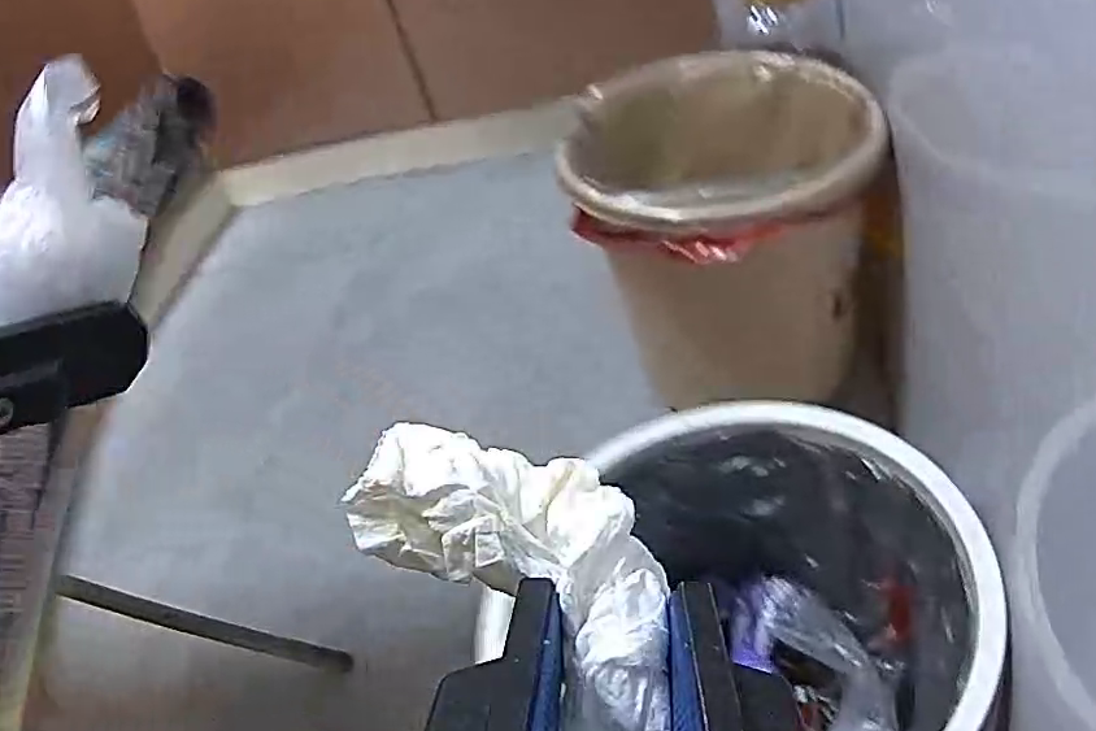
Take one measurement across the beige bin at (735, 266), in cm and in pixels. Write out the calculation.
Physical span ≈ 21.8 cm
Edges: (585, 235), (861, 222)
Apparent span = √((861 − 585)² + (235 − 222)²) = 276 px
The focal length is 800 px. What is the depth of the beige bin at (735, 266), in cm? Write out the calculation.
Depth = focal length × physical span ÷ apparent span = 800 × 21.8 ÷ 276 = 63.2 cm
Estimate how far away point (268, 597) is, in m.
0.744
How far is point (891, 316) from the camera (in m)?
0.700
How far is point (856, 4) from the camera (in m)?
0.664
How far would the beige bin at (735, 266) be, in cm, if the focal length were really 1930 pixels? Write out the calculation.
Depth = focal length × physical span ÷ apparent span = 1930 × 21.8 ÷ 276 = 152.4 cm
